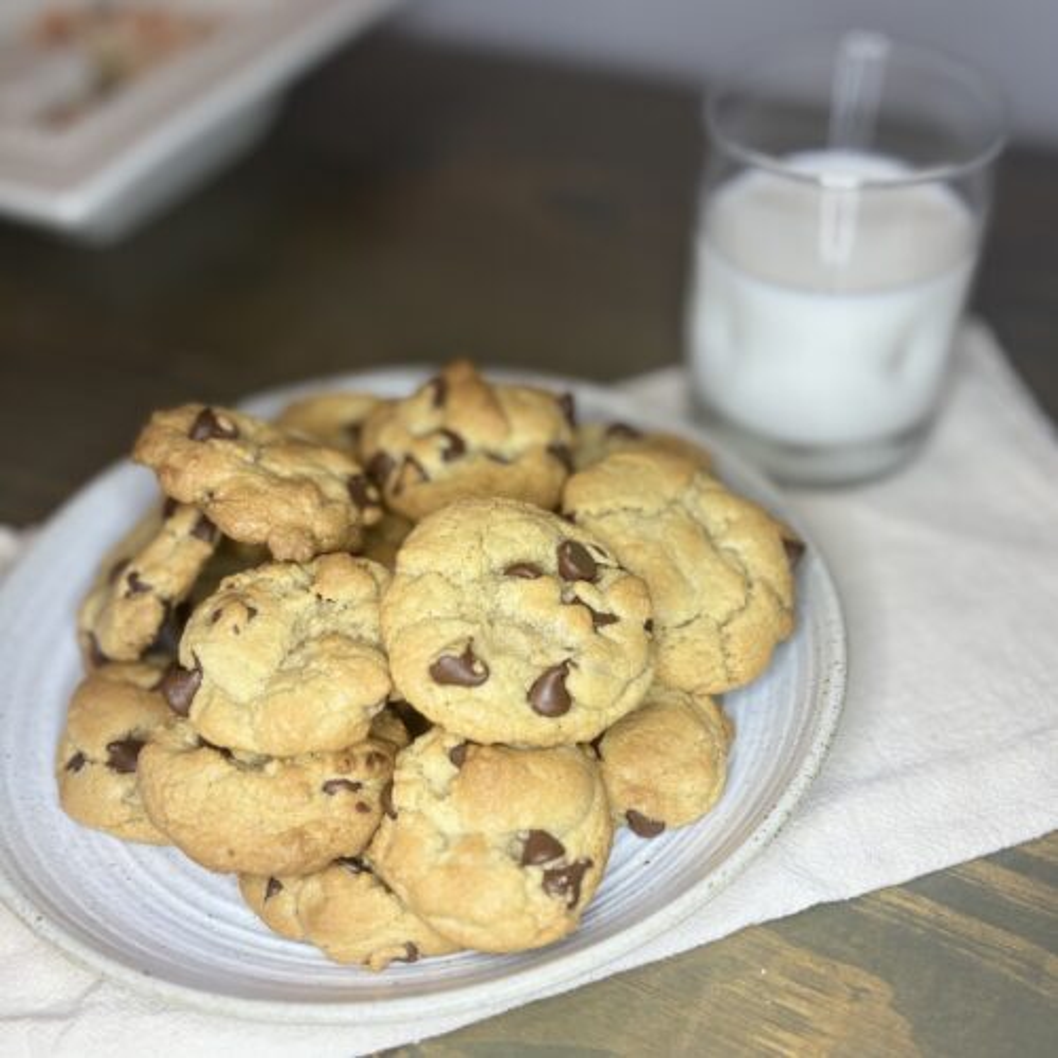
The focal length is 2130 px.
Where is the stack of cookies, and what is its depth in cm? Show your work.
Location: (420, 661)
Opposite edges: (70, 718), (788, 591)
Apparent span = √((788 − 70)² + (718 − 591)²) = 729 px
Physical span ≈ 15.8 cm
Depth = focal length × physical span / apparent span = 2130 × 15.8 / 729 = 46.2 cm
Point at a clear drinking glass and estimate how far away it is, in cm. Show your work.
Location: (836, 248)
Opposite edges: (794, 481), (879, 37)
Apparent span = √((879 − 794)² + (481 − 37)²) = 452 px
Physical span ≈ 12.1 cm
Depth = focal length × physical span / apparent span = 2130 × 12.1 / 452 = 57.0 cm
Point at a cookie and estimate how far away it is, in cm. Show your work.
Location: (515, 627)
Opposite edges: (396, 570), (648, 686)
Apparent span = √((648 − 396)² + (686 − 570)²) = 277 px
Physical span ≈ 5.9 cm
Depth = focal length × physical span / apparent span = 2130 × 5.9 / 277 = 45.4 cm
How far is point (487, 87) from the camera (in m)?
0.79
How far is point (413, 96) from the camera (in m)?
0.79
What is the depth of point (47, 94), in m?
0.70
